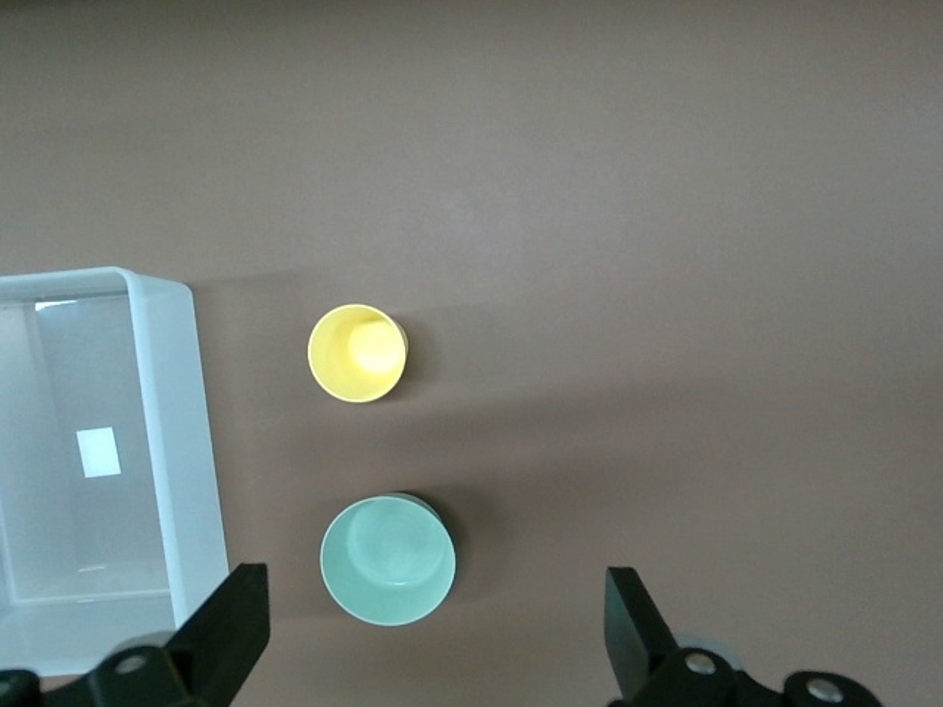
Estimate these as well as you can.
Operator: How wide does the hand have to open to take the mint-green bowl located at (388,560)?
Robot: Around 11.9 cm across.
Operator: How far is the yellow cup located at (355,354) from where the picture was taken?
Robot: That's 52.3 cm.
